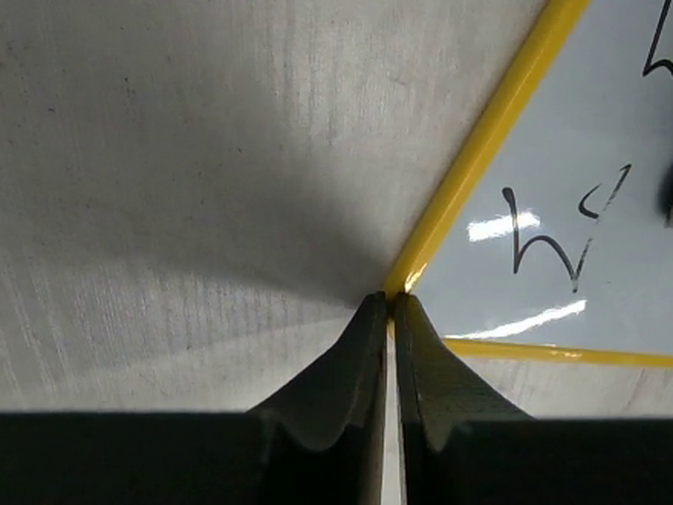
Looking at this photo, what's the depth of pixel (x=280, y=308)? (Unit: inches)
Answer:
5.5 inches
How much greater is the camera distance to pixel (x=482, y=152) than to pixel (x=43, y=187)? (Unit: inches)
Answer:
1.0 inches
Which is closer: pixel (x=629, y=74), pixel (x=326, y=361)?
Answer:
pixel (x=326, y=361)
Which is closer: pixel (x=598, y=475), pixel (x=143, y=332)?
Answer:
pixel (x=598, y=475)
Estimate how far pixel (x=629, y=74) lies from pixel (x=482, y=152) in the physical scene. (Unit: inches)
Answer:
1.6 inches
